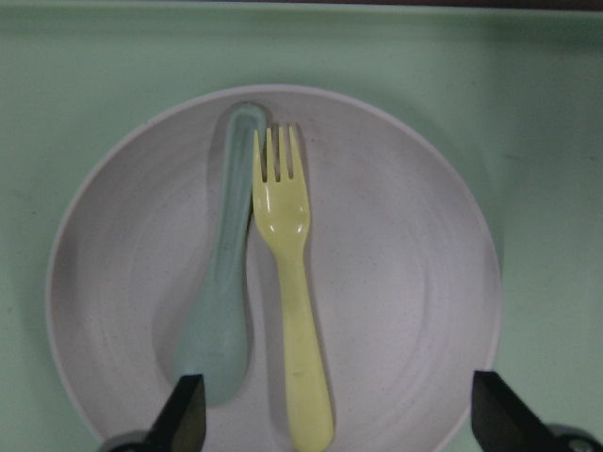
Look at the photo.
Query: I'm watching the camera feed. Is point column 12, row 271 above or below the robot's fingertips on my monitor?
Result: above
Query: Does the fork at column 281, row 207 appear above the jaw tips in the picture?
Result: yes
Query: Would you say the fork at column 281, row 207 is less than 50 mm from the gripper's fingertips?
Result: no
